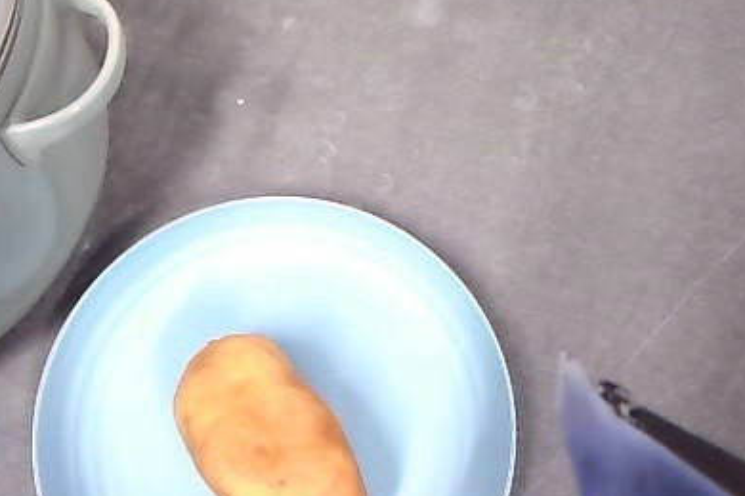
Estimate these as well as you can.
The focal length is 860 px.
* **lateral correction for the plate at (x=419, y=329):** Right
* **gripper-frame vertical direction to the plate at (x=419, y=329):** Down
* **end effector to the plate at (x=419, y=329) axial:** 23 centimetres
